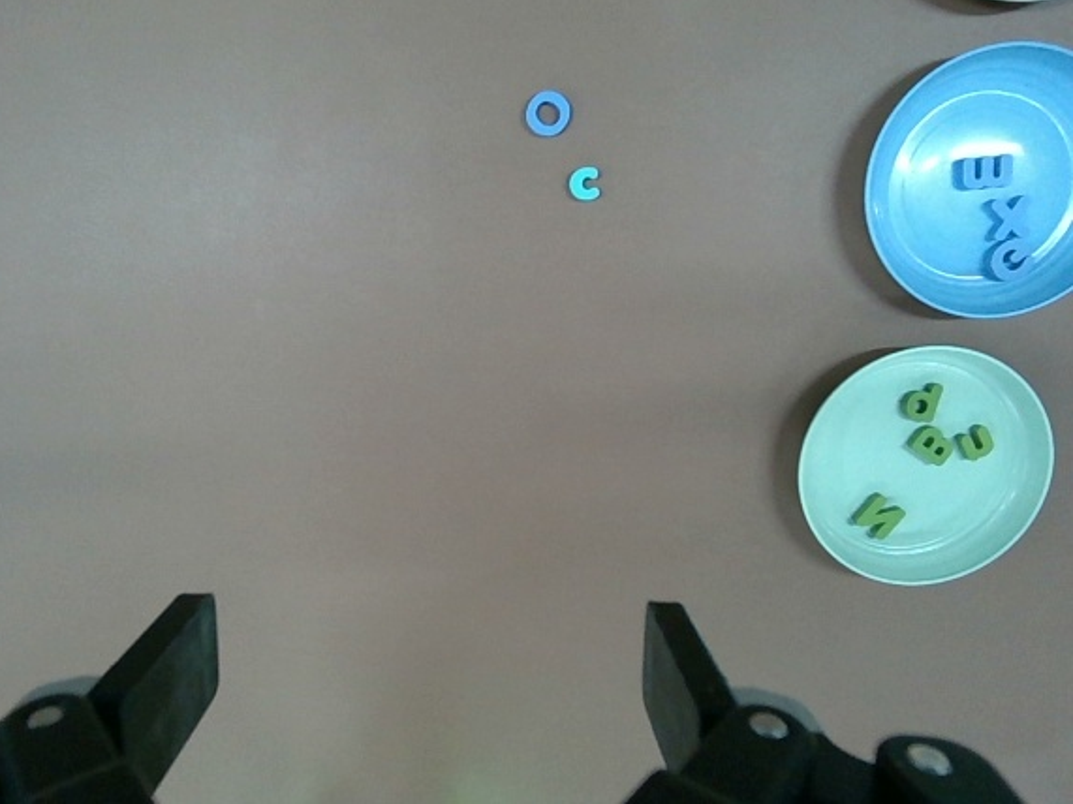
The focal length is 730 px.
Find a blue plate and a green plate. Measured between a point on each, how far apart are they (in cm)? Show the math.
Blue plate: at (970, 166), depth ≈ 54.3 cm
Green plate: at (970, 504), depth ≈ 59.5 cm
Difference in the image plane ≈ 26.7 cm
Depth difference = 59.5 - 54.3 = 5.2 cm
Straight-line distance = √(difference in the image plane² + depth difference²) = √(26.7² + 5.2²) = 27.2 cm
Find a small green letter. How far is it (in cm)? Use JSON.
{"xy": [919, 404], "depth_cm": 57.8}
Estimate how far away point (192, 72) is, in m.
0.556
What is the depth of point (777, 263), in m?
0.571
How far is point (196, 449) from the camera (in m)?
0.612
